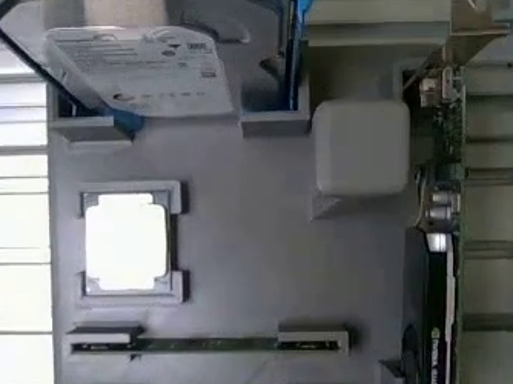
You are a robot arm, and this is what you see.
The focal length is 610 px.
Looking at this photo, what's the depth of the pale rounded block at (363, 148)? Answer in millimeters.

around 183mm

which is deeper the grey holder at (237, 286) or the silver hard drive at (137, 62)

the grey holder

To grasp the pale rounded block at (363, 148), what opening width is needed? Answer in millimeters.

around 28mm

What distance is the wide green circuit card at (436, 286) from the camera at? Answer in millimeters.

around 248mm

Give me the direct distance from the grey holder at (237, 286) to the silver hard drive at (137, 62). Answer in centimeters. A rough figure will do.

around 13cm

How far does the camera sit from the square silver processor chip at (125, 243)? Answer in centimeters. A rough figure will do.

around 32cm

